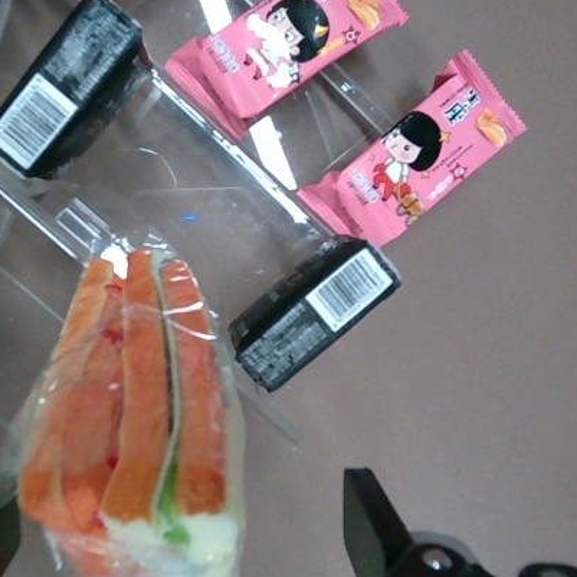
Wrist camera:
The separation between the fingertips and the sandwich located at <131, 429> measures 0.029 meters.
